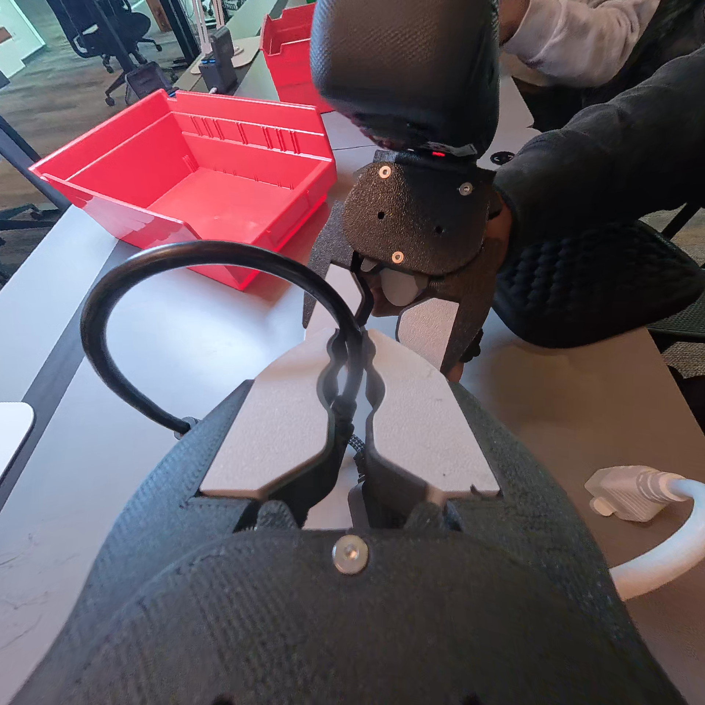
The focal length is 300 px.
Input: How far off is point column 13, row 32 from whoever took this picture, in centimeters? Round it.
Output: 372 cm
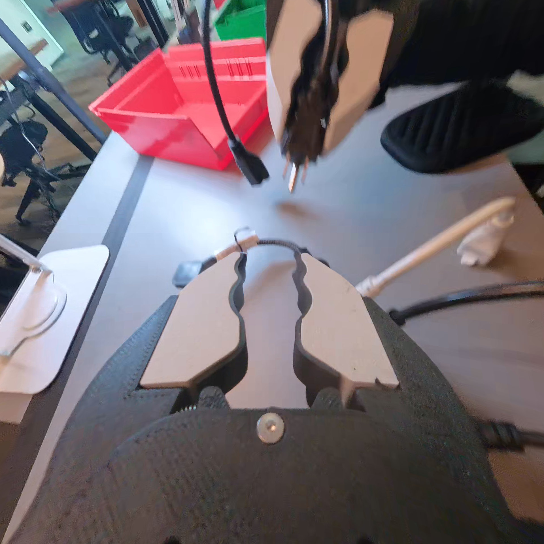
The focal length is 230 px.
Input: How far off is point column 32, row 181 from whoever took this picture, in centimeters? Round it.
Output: 178 cm
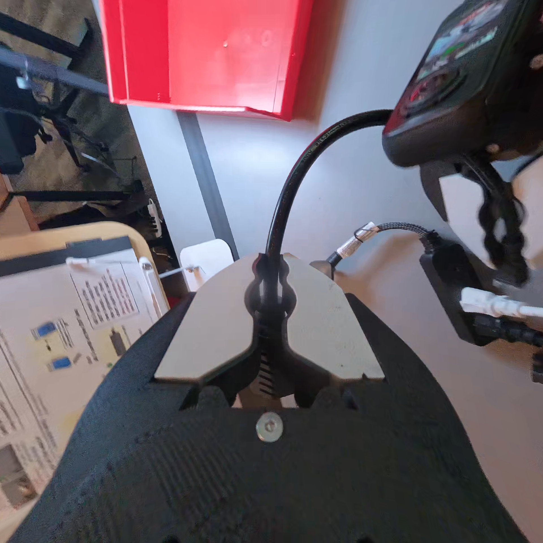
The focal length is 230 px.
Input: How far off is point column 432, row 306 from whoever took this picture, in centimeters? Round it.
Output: 30 cm
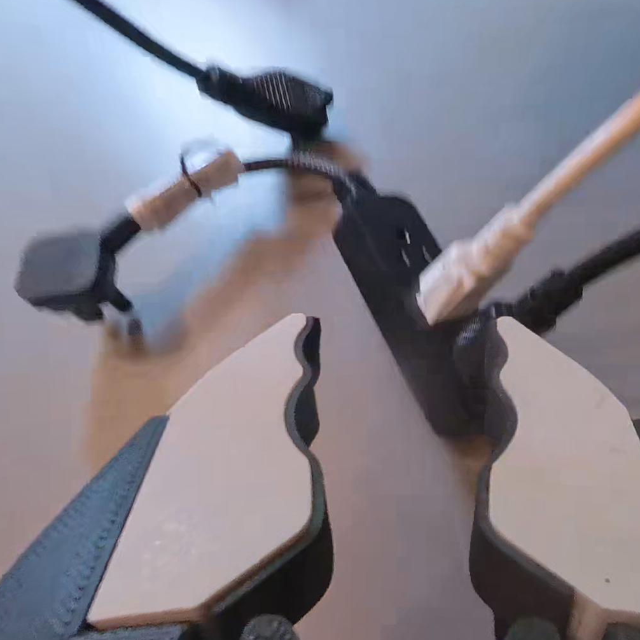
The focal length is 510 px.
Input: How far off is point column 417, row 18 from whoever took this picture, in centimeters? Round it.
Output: 33 cm
